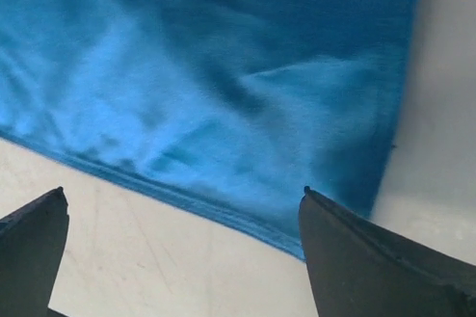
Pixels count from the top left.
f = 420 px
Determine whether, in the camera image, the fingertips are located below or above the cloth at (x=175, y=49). In the camera image, the fingertips are below the cloth at (x=175, y=49).
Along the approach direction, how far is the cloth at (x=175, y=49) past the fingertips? Estimated 50 millimeters.
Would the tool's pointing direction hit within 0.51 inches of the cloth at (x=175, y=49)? No
